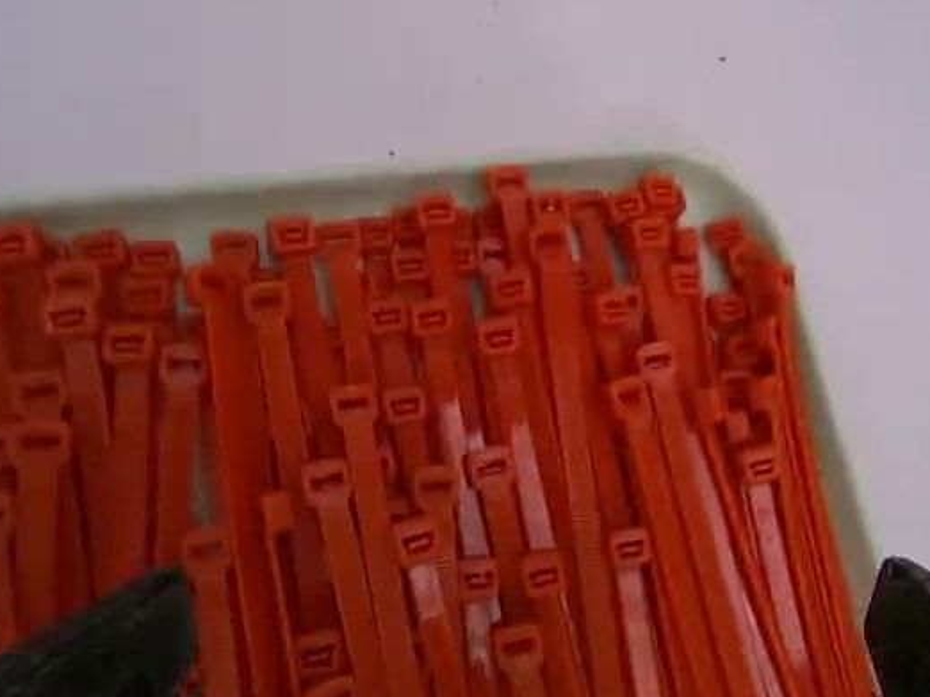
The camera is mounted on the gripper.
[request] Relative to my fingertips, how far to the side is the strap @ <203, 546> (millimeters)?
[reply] left 63 mm
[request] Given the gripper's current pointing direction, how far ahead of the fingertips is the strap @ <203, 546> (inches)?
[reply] 1.2 in
